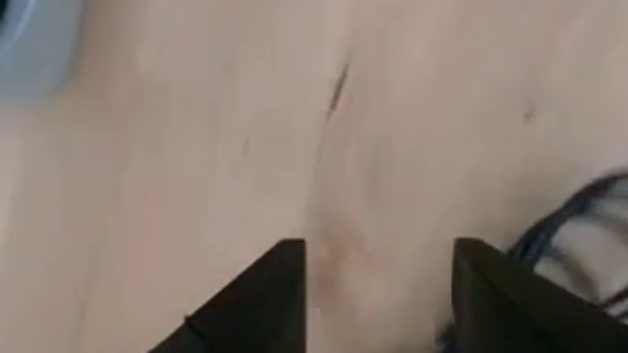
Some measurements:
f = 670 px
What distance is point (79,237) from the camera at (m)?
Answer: 0.323 meters.
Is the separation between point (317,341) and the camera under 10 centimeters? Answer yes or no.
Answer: No.
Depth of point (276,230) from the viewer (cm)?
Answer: 32.0 centimeters.
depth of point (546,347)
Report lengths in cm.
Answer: 7.0 centimeters.
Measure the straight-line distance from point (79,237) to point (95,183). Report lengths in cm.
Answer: 2.7 centimeters.
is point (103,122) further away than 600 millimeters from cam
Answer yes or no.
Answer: No.
